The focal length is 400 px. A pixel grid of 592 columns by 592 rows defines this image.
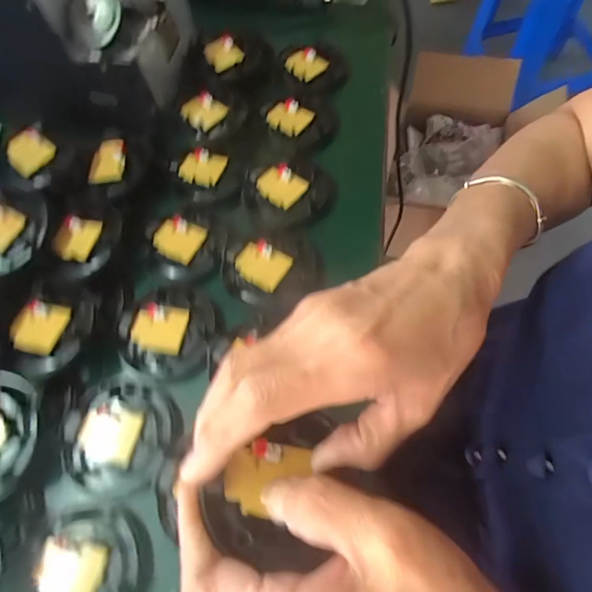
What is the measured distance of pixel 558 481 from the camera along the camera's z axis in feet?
0.560

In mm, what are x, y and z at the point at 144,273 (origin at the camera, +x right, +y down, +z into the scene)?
(-115, -17, 306)

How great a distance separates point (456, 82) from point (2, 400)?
1155 millimetres

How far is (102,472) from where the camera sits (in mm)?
251

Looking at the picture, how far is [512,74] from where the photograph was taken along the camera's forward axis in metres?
1.033

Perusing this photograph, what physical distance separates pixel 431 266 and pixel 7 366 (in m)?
0.270

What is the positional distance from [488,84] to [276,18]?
2.716 ft

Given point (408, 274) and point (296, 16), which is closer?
point (408, 274)

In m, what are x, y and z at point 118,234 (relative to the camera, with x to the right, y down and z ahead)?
(-0.138, -0.048, 0.312)

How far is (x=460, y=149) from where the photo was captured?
1.008 meters

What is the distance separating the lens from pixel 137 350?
0.284 m

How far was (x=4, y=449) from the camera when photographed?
0.244 metres

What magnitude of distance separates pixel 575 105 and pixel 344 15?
0.266m

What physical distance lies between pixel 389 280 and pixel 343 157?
0.442 m

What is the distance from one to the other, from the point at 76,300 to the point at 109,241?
0.052 meters

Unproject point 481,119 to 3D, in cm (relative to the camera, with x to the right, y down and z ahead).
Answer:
(50.4, -48.0, 109.4)

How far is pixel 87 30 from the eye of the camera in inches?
11.89

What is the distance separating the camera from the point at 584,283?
0.192 meters

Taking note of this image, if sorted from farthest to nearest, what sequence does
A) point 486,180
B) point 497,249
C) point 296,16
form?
1. point 296,16
2. point 486,180
3. point 497,249

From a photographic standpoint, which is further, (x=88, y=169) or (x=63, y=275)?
(x=88, y=169)

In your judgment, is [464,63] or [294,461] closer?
[294,461]

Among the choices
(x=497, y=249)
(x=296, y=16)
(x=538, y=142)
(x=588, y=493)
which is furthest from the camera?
(x=296, y=16)

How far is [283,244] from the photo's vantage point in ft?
1.027
